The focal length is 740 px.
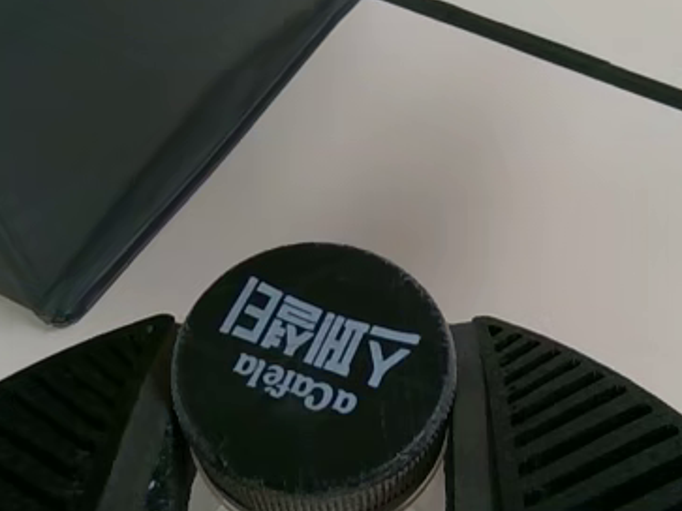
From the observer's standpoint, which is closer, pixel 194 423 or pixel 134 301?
pixel 194 423

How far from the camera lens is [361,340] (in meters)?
0.105

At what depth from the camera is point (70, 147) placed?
300 mm

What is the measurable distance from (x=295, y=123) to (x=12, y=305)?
0.565 feet

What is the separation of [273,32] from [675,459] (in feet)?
1.162

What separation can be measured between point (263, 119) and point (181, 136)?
2.48 inches

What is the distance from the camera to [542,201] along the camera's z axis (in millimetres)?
375

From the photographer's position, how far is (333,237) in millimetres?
365

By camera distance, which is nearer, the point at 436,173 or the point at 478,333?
the point at 478,333

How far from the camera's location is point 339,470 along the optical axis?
0.094 m

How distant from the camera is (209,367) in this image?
103 millimetres

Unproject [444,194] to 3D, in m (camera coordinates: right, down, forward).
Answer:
(0.054, -0.032, 0.379)

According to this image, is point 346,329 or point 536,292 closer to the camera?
point 346,329

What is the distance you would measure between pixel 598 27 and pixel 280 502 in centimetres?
43.4

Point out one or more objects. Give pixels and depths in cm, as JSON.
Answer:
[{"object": "black cap", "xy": [314, 391], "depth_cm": 10.1}]

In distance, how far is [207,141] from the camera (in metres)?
0.383

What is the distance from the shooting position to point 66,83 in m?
0.282

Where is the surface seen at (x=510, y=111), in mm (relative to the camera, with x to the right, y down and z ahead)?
(96, -81, 413)
